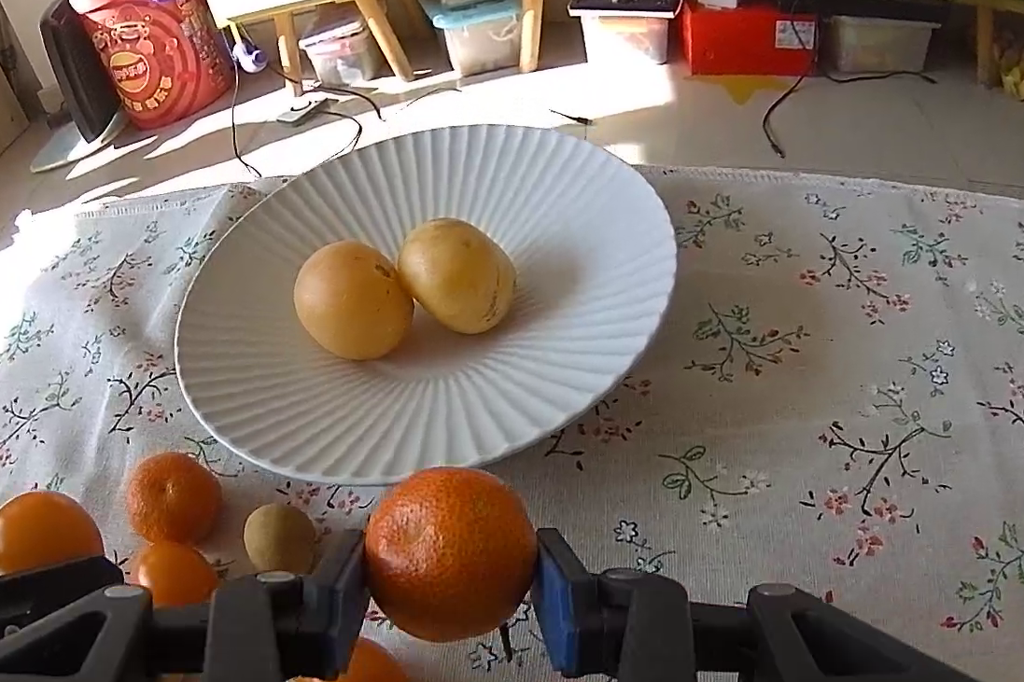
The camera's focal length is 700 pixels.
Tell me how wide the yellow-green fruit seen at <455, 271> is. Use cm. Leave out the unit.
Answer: 5
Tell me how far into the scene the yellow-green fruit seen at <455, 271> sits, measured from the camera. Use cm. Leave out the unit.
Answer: 26
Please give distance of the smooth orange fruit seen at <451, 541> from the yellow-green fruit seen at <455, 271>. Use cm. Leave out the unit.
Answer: 15
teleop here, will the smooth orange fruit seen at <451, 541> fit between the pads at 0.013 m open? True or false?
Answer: False.
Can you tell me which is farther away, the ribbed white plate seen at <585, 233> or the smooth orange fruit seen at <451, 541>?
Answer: ribbed white plate
